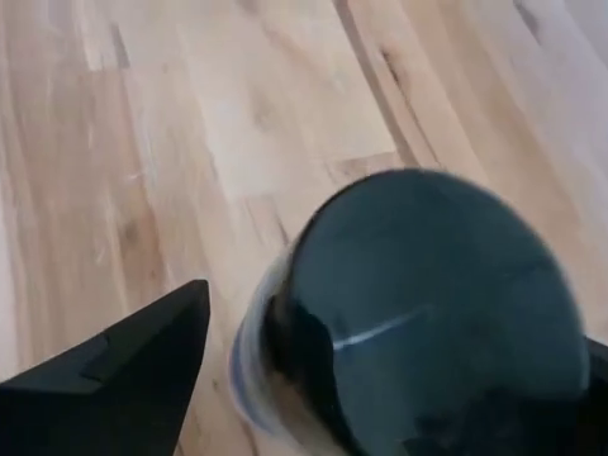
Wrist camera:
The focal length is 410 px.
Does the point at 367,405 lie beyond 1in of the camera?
yes
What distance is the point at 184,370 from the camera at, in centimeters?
~8.7cm
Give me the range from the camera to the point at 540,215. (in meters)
~0.212m
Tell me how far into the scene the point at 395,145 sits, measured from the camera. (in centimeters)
~20.8cm
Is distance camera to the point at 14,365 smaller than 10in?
yes
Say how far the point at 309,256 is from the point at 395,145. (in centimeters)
~16.1cm
